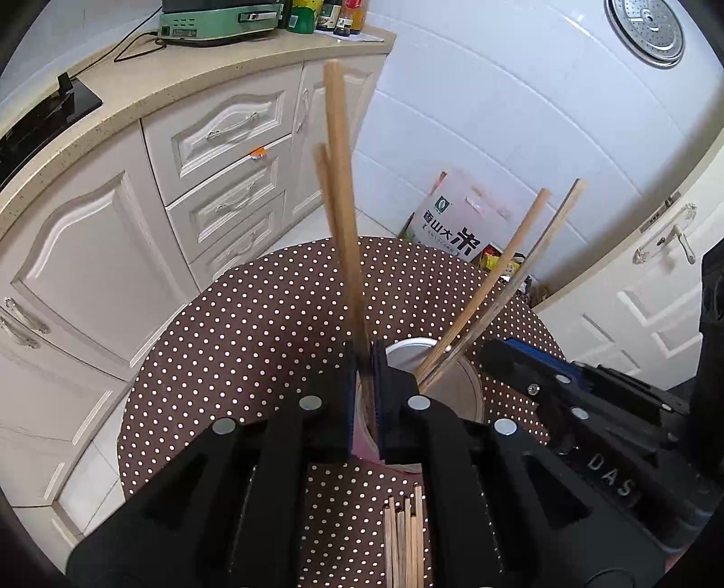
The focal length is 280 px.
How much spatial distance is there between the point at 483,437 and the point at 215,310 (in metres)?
0.241

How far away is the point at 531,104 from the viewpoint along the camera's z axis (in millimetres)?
593

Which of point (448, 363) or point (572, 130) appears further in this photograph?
point (572, 130)

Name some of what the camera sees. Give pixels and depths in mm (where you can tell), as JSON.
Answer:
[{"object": "rice bag", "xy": [452, 225], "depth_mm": 875}, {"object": "white door", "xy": [655, 294]}, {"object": "brown dotted cloth", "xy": [249, 339], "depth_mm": 231}, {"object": "white cup", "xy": [457, 388], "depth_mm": 164}]

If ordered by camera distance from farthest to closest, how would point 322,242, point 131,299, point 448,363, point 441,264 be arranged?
point 131,299, point 441,264, point 322,242, point 448,363

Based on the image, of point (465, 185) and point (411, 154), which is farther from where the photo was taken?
point (411, 154)

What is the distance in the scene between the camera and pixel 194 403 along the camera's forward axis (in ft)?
0.616

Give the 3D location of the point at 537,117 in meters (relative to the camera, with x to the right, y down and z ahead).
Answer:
(0.522, -0.490, 0.609)

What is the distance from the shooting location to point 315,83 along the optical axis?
0.580m

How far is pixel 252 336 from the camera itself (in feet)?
0.767

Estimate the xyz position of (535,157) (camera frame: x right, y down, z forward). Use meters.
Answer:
(0.546, -0.390, 0.699)

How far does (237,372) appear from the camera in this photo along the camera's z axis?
21.4cm

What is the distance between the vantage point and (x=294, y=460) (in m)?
0.056

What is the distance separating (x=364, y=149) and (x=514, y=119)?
60.0 centimetres

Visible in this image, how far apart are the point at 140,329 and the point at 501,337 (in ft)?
2.658

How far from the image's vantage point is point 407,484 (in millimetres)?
200

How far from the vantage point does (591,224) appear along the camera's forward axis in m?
0.708

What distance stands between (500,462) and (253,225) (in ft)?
2.893
